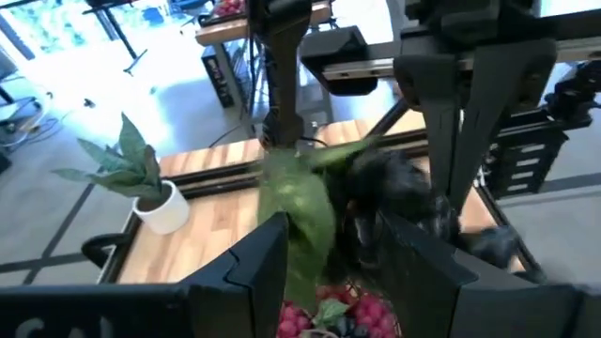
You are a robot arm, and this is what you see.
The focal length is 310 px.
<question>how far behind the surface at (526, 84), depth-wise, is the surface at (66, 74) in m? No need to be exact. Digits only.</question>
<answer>4.1</answer>
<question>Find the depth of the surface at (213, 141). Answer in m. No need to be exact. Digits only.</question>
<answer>2.4</answer>
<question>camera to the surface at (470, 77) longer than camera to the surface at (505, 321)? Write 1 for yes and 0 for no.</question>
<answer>1</answer>
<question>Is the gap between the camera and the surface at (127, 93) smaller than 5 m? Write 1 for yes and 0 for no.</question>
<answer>1</answer>
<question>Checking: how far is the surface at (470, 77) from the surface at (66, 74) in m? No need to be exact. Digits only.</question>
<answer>5.5</answer>
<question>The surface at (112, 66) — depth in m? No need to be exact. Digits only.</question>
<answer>4.3</answer>
